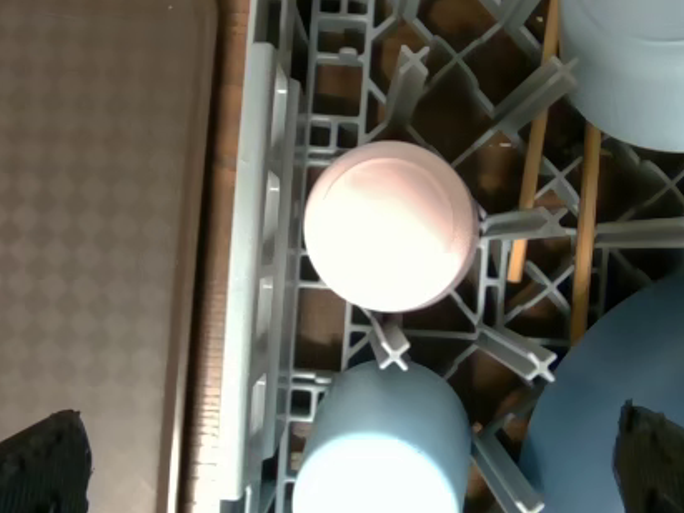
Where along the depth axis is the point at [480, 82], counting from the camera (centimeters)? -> Approximately 27.4 centimeters
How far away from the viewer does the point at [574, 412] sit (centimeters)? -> Approximately 20.8 centimeters
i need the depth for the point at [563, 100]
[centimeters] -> Approximately 27.3 centimeters
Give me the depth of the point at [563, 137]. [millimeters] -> Approximately 272 millimeters
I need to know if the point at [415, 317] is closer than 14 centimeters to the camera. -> No
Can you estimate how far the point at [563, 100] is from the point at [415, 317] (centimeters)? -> Approximately 13.3 centimeters
